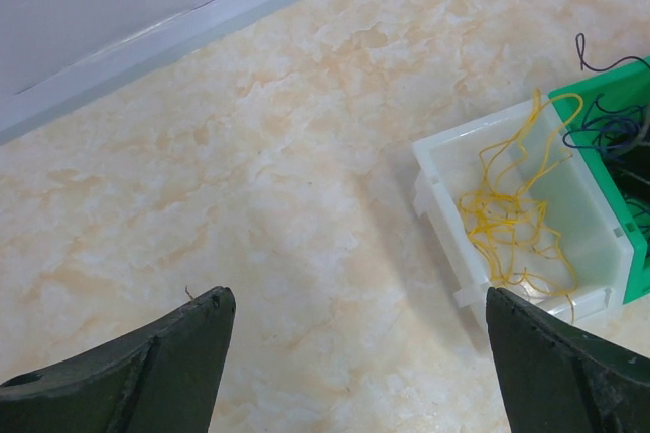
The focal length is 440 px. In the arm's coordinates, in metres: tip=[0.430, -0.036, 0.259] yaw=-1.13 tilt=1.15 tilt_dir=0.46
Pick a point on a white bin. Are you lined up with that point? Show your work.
White bin: pixel (595, 244)
Going straight down, the gripper lands at: (369, 339)
Gap right in the picture ≈ 0.178 m
Gap up in the picture ≈ 0.071 m
Picture right, in the arm's axes = (cos(yaw), sin(yaw)) = (cos(-1.13), sin(-1.13)) = (0.427, -0.904)
Picture up, in the arm's axes = (-sin(yaw), cos(yaw)) = (0.904, 0.427)
Move = gap right × picture right + gap up × picture up = 0.178 × (0.427, -0.904) + 0.071 × (0.904, 0.427) = (0.140, -0.131) m
Target = tip + move = (0.430, -0.036) + (0.140, -0.131) = (0.570, -0.167) m
Length of the move = √(0.140² + (-0.131)²) = 0.192 m
Lined up (within 0.02 m)? 0.192 ≥ 0.02, so no
